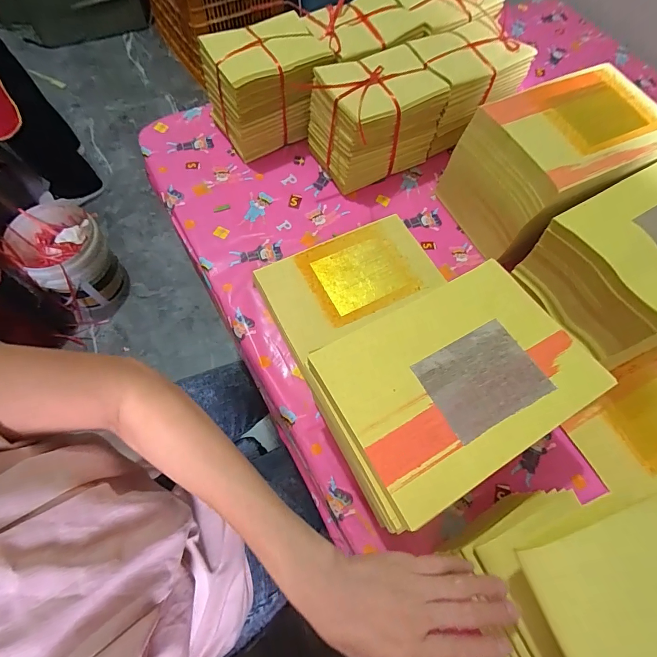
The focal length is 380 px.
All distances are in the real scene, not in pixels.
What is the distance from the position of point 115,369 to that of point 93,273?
104.3cm

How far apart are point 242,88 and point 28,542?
55.2cm

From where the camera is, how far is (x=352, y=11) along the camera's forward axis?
1.917 feet

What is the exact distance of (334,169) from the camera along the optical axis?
59.2 cm

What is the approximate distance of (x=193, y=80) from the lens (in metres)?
1.78

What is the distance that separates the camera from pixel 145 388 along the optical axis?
316mm

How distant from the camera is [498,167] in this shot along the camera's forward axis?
0.47 m

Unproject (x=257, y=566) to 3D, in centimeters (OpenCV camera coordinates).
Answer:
(-9.4, 31.6, 50.4)

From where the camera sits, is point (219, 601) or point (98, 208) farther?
point (98, 208)

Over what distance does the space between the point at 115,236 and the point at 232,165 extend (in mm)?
1087

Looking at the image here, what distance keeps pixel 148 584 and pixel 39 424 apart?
13.5 cm

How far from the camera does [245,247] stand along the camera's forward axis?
55.8 centimetres

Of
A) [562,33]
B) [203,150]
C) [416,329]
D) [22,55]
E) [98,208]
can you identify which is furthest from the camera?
[22,55]

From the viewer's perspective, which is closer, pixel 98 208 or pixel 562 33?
pixel 562 33

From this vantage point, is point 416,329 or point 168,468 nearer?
point 168,468

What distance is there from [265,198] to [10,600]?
53.2cm

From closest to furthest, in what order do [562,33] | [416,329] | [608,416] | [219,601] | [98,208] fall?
[416,329], [219,601], [608,416], [562,33], [98,208]

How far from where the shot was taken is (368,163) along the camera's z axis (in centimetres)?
56.6

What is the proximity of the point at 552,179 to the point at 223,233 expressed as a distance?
432 millimetres

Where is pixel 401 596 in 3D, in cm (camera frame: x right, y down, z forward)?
(5.7, 20.9, 29.7)

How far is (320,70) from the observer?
530 mm

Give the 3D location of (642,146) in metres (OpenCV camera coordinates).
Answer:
(0.383, -0.221, 0.462)

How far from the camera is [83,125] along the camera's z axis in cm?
171.8
